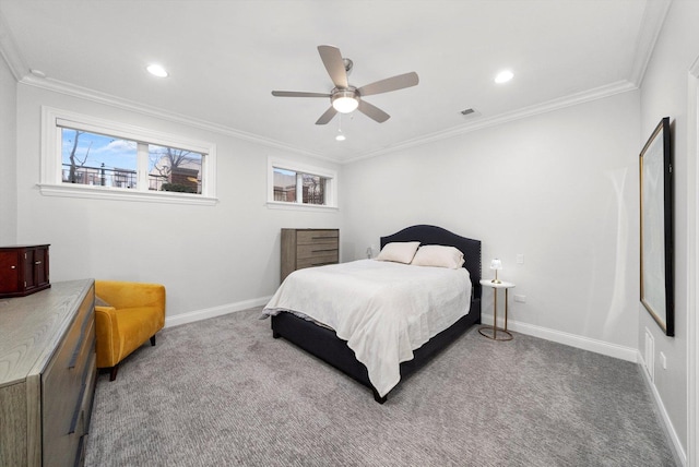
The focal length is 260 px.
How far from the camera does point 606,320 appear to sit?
104 inches

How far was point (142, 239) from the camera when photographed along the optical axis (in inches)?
122

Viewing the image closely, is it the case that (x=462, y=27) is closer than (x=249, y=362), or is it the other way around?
(x=462, y=27)

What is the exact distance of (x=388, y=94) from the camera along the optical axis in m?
2.80

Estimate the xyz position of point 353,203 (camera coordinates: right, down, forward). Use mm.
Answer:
(76, -596, 5207)

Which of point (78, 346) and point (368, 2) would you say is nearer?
point (78, 346)

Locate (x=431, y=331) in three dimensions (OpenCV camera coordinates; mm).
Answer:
(741, 879, 2359)

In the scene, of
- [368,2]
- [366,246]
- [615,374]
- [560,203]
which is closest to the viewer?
[368,2]

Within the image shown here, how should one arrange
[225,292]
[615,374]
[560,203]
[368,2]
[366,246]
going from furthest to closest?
1. [366,246]
2. [225,292]
3. [560,203]
4. [615,374]
5. [368,2]

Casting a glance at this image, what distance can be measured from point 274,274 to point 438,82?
3492mm

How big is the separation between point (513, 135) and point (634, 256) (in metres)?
1.75

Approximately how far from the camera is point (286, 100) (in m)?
2.94

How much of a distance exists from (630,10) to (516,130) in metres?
1.53

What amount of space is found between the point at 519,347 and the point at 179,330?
3862 millimetres

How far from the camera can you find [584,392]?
202 cm

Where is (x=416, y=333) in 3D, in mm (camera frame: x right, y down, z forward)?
(550, 818, 2148)

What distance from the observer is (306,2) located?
5.52 ft

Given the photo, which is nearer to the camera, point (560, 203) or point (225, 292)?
point (560, 203)

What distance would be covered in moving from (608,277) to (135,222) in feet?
16.8

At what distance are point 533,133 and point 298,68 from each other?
2746 millimetres

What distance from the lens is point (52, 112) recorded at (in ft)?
8.46

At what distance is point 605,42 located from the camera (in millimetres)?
2014

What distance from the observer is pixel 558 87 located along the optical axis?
2.65m
